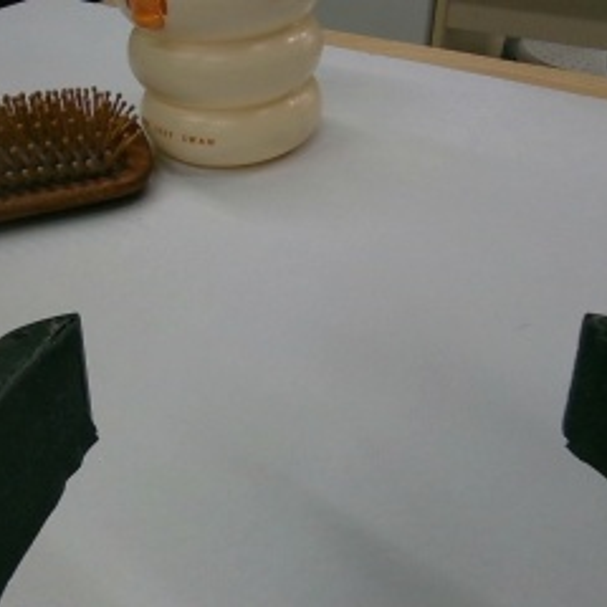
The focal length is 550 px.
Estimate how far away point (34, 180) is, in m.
0.265
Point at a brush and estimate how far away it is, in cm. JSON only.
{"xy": [13, 158], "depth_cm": 26.9}
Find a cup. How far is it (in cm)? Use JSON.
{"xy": [231, 84], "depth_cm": 25.9}
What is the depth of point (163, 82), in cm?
26.7
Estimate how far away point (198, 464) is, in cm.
16.6
